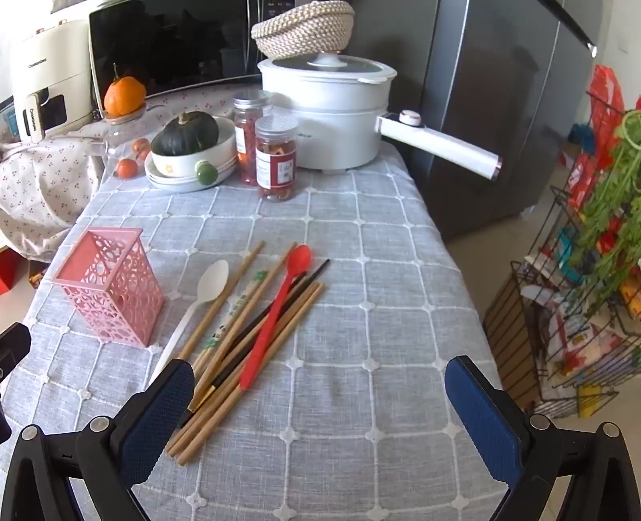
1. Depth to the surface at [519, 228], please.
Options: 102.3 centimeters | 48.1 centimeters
102.3 centimeters
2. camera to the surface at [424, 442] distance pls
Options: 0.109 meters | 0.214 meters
0.214 meters
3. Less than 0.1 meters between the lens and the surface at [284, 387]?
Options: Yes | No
No
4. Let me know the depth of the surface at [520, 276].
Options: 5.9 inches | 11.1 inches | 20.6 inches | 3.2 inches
20.6 inches
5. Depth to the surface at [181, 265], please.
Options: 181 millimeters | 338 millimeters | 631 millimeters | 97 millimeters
338 millimeters
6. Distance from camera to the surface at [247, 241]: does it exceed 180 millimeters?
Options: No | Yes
Yes
